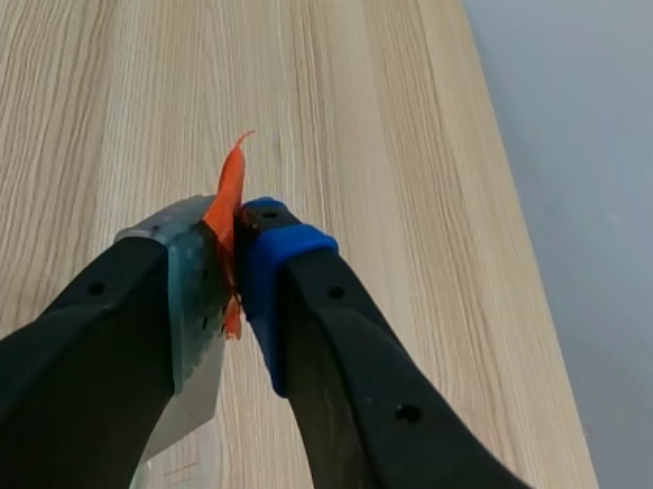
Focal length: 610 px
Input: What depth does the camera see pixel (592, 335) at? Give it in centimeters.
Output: Somewhere near 102.0 cm.
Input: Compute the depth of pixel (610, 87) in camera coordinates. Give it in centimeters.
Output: 74.4 cm or so.
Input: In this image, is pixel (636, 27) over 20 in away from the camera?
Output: yes
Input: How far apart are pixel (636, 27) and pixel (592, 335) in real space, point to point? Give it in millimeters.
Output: Close to 522 mm.
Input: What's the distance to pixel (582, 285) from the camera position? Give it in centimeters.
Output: 96.4 cm from the camera.
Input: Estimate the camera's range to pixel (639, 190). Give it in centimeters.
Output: Roughly 81.6 cm from the viewpoint.
